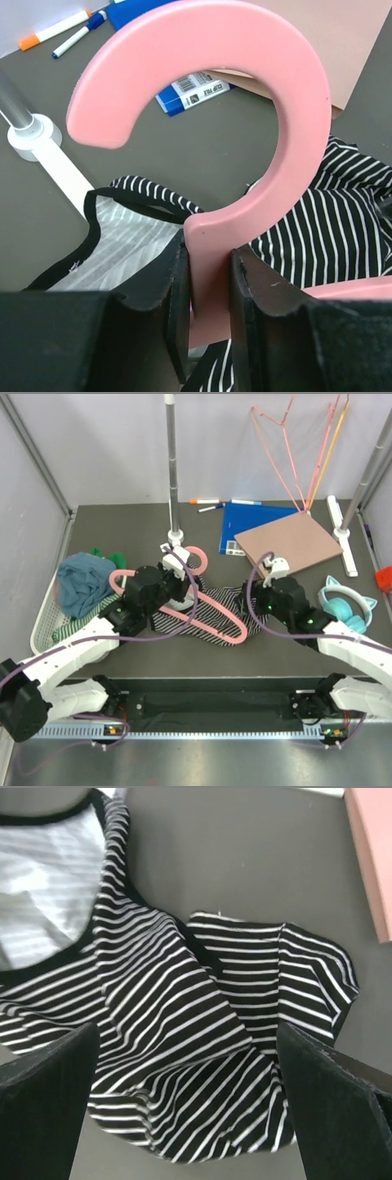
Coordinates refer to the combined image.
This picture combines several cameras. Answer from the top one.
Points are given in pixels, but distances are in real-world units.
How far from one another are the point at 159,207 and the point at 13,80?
0.326m

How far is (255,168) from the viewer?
1.282ft

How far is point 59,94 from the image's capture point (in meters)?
0.462

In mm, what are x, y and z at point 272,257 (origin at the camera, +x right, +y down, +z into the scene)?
(71, 57, 293)

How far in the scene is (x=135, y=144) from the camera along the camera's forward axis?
16.45 inches

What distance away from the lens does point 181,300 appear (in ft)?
0.295

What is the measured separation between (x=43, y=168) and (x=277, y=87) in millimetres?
392

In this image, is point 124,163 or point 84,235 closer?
point 84,235

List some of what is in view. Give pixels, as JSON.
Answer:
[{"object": "hanger", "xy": [302, 106]}]

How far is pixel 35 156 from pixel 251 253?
370 mm

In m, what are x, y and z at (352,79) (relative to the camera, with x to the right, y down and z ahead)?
(0.194, -0.145, 0.386)

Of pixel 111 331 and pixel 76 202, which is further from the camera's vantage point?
pixel 76 202

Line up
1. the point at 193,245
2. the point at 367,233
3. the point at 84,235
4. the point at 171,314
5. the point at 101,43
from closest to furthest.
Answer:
the point at 171,314
the point at 193,245
the point at 367,233
the point at 84,235
the point at 101,43

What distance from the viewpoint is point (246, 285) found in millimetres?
83

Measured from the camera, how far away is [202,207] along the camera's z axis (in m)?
0.376

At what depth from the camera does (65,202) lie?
392mm

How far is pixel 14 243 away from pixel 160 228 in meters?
0.176

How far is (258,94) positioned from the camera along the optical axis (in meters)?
0.436
